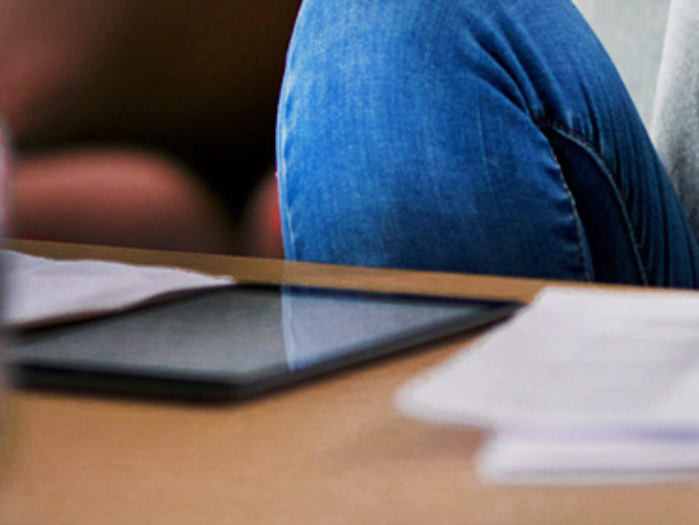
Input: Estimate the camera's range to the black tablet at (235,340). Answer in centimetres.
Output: 105.1 cm
